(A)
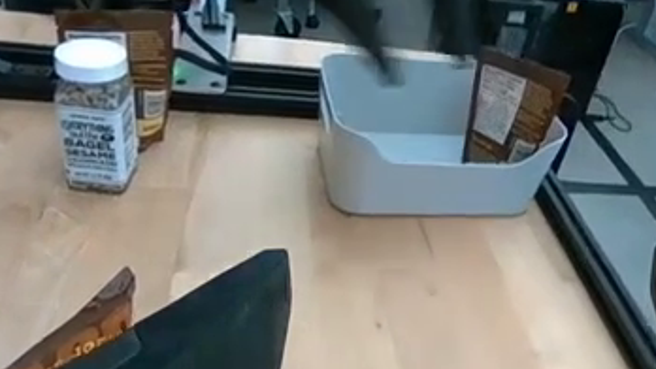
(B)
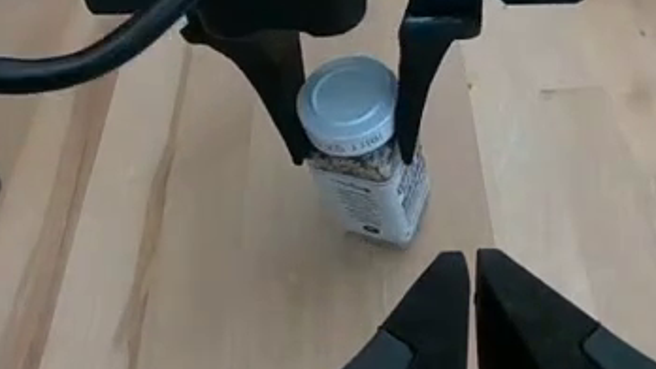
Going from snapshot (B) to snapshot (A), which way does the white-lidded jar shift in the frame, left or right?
Left.
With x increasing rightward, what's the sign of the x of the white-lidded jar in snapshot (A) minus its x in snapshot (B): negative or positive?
Negative.
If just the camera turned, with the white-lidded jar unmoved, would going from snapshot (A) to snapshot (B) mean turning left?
Yes.
